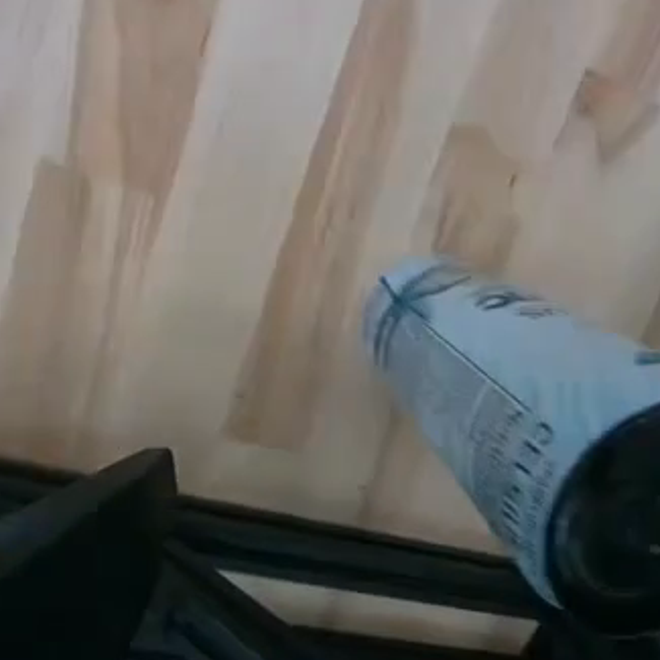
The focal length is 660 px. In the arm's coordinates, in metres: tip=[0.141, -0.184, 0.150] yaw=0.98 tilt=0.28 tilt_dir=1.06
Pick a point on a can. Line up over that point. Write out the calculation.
Can: pixel (533, 449)
Where the gripper would land: (280, 287)
Gap right in the image ≈ 0.030 m
Gap up in the image ≈ -0.007 m
Image right, in the arm's axes = (cos(yaw), sin(yaw)) = (cos(0.98), sin(0.98)) = (0.557, 0.830)
Image up, in the arm's axes = (-sin(yaw), cos(yaw)) = (-0.830, 0.557)
Move = gap right × image right + gap up × image up = 0.030 × (0.557, 0.830) + (-0.007) × (-0.830, 0.557) = (0.023, 0.021) m
Target = tip + move = (0.141, -0.184) + (0.023, 0.021) = (0.164, -0.163) m
Length of the move = √(0.023² + 0.021²) = 0.031 m
Lined up before the move (within 0.02 m)? 0.031 ≥ 0.02, so no
